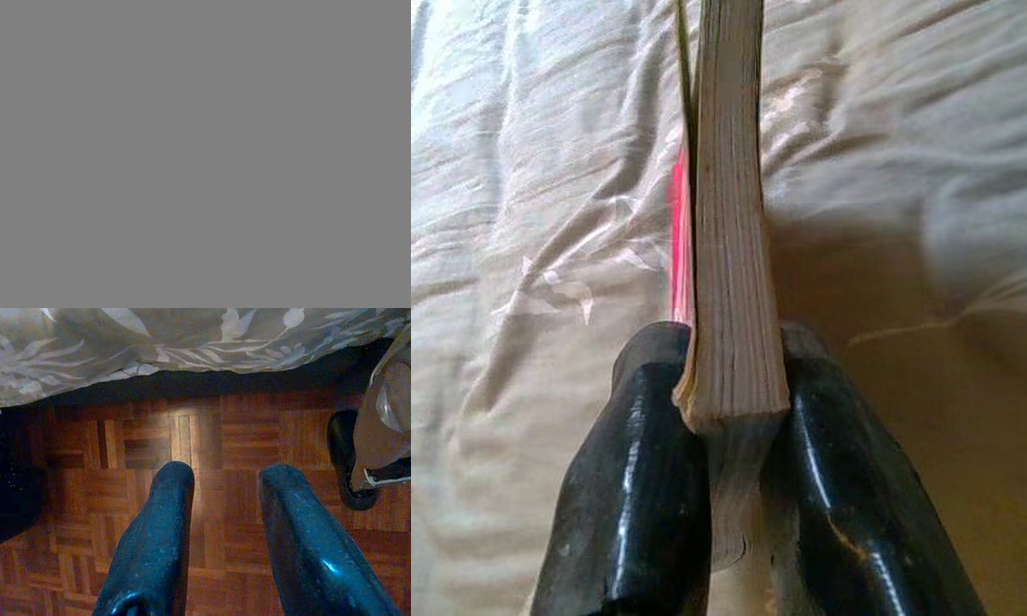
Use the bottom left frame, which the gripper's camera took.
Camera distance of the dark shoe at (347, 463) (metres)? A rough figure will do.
0.50 m.
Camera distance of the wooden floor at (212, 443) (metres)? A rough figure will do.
0.64 m.
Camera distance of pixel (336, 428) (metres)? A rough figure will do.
0.53 m.
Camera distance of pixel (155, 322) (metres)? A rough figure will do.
0.21 m.
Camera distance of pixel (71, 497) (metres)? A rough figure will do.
0.78 m.
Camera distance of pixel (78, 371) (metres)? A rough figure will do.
0.30 m.
